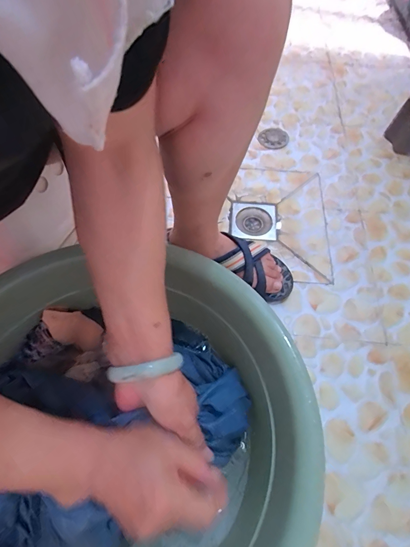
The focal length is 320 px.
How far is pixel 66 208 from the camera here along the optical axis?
507 millimetres

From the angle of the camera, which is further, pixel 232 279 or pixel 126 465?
pixel 232 279

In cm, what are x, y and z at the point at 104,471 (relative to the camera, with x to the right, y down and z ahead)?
(-8.7, 17.0, 27.3)

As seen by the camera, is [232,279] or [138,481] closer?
[138,481]

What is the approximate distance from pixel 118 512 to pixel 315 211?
628mm

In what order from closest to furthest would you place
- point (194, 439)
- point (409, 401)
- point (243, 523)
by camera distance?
point (194, 439) < point (243, 523) < point (409, 401)

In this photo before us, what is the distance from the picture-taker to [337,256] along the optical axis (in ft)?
2.061

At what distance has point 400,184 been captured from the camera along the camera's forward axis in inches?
28.74

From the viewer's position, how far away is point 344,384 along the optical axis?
0.507 meters

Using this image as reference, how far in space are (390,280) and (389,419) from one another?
0.253 metres

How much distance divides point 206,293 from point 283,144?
0.533m

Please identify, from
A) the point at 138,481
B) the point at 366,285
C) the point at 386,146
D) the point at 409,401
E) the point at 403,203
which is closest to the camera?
the point at 138,481

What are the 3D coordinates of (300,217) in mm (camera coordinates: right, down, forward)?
(207, -123, 690)

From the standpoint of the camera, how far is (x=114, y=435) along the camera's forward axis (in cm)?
29.5

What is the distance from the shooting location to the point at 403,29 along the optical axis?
3.400ft

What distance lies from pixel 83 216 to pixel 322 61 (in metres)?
1.023

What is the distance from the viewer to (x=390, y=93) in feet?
2.895

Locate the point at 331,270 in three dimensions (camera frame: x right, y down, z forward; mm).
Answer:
(246, -7, 616)

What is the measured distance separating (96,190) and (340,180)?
24.79 inches

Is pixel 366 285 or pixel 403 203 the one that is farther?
pixel 403 203

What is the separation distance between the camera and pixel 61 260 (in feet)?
1.497

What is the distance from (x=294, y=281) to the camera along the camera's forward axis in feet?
1.977

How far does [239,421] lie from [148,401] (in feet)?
0.406
